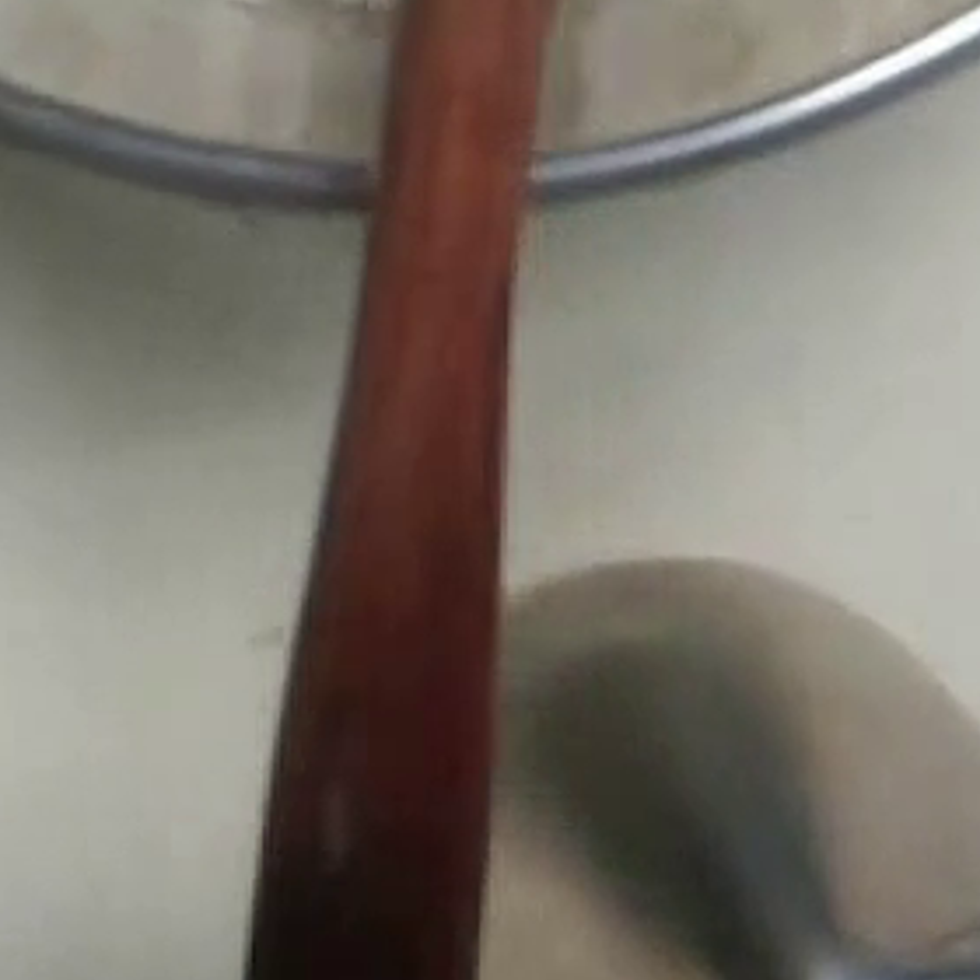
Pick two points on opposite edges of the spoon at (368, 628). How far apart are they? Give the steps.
Real size ~ 1.2 cm
Opposite edges: (299, 622), (494, 639)
Size in the image = sqrt((494 - 299)**2 + (639 - 622)**2) = 196 px
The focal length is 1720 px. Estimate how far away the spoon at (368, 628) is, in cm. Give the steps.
Distance from the camera = focal length * real size / size in the image = 1720 * 1.2 / 196 = 10.5 cm
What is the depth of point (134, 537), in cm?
19.0
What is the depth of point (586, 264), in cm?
18.3
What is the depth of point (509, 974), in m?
0.163
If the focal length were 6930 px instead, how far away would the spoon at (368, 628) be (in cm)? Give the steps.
Distance from the camera = focal length * real size / size in the image = 6930 * 1.2 / 196 = 42.4 cm
